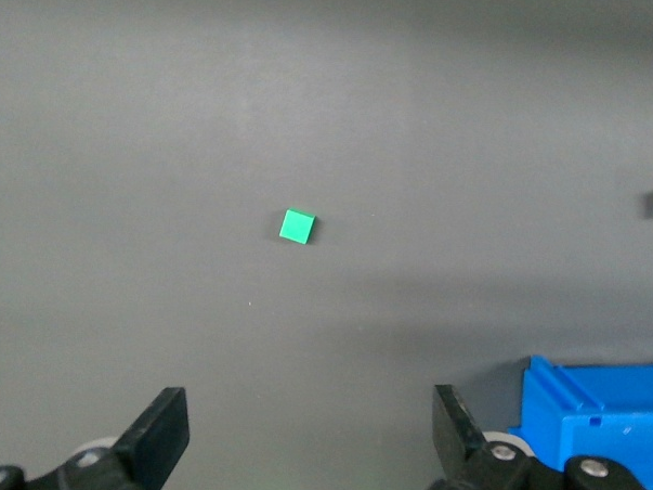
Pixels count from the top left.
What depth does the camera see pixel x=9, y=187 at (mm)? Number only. 582
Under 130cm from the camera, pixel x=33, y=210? Yes.
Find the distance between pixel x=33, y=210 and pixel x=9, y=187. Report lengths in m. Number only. 0.043
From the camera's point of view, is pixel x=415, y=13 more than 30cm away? Yes.
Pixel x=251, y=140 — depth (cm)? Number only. 55.5
